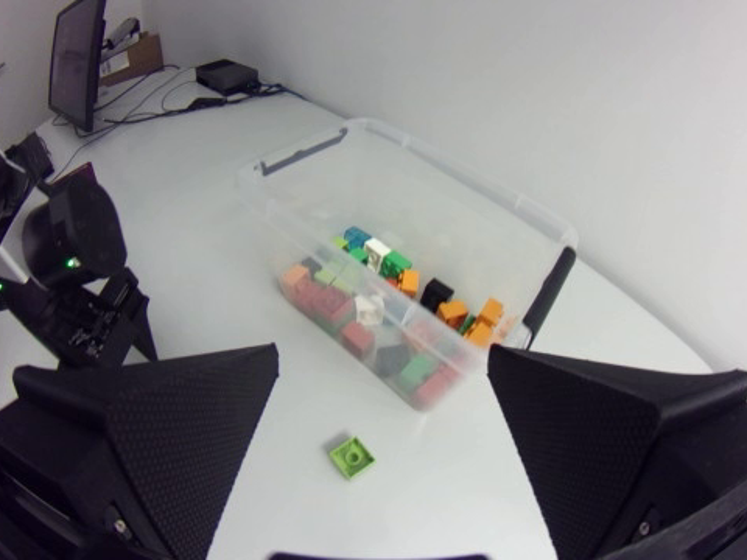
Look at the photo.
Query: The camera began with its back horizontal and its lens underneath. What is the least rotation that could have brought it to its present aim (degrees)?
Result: 40
